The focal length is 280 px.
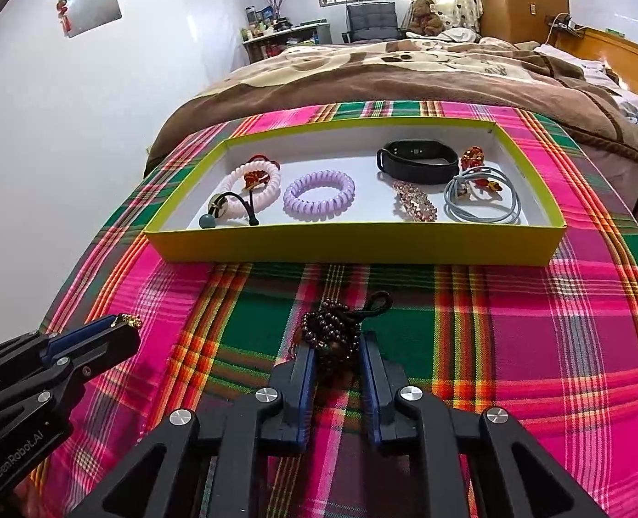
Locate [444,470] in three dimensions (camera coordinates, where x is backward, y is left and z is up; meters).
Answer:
(-0.045, -0.027, -0.047)

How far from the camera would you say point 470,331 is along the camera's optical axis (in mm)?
121

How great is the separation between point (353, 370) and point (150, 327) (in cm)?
14.0

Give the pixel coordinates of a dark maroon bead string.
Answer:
[330,334]

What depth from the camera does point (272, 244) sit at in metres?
0.163

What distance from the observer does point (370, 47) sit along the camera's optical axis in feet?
3.515

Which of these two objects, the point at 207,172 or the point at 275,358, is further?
the point at 207,172

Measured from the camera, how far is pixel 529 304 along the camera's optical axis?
0.395ft

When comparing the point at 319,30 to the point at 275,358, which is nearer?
the point at 275,358

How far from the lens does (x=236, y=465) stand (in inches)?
1.97

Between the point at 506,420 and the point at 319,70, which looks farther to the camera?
the point at 319,70

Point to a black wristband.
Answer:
(418, 161)

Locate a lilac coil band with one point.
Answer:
[318, 195]

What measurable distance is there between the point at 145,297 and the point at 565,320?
278mm

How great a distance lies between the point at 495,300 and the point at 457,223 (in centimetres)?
4.8

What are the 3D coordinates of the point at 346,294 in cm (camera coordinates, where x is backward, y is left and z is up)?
(-15.3, -1.5, -2.0)

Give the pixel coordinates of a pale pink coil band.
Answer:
(249,190)

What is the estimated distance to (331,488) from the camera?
0.287 feet

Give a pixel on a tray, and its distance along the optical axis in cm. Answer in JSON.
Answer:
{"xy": [350, 247], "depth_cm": 15.3}

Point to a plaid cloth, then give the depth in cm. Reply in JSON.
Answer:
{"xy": [543, 337], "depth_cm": 10.6}

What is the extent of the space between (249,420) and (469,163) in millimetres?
237

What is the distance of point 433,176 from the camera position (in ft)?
0.631

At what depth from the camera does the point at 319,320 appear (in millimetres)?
121
